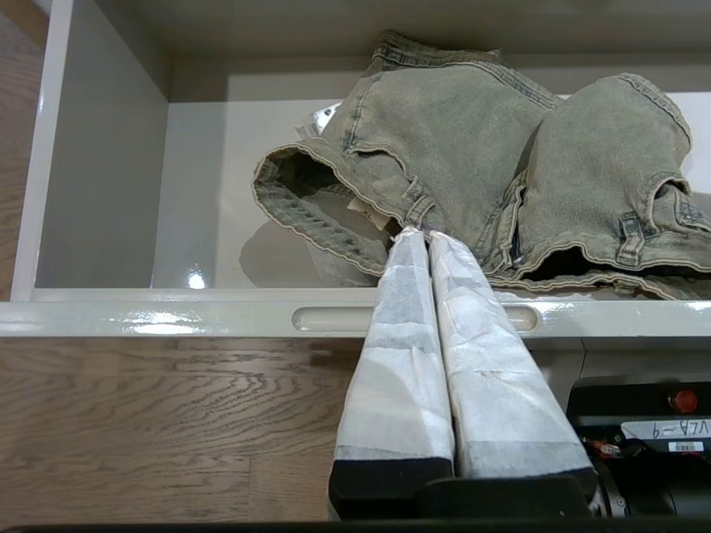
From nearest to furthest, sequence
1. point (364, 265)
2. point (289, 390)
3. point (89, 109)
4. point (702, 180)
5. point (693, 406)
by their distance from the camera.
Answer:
point (364, 265) < point (89, 109) < point (702, 180) < point (693, 406) < point (289, 390)

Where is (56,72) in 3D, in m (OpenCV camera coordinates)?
(-0.216, -0.141, 0.362)

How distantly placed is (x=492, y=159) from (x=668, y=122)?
0.487ft

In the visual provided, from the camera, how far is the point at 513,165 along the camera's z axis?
0.439m

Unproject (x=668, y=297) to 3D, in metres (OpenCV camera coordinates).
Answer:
(0.186, 0.018, 0.273)

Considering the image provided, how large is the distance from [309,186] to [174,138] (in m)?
0.221

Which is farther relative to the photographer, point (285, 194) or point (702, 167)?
point (702, 167)

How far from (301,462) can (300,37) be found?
2.162 feet

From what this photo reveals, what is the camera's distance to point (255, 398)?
2.808 feet

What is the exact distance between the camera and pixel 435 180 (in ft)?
1.294

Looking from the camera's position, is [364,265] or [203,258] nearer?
[364,265]

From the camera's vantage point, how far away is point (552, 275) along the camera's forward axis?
309 mm

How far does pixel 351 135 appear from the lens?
16.95 inches

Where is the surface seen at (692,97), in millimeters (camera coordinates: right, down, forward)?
(355, -178, 485)

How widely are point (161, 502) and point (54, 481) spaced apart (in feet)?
0.640

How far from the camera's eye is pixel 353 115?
0.435m

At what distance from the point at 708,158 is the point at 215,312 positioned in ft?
1.638

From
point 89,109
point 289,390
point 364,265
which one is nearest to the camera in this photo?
point 364,265

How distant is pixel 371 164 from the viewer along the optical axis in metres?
0.401

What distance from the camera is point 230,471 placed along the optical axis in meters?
0.833

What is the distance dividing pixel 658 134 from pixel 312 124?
1.048 feet

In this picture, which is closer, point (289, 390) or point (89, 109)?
point (89, 109)

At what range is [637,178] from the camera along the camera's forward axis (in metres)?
0.325
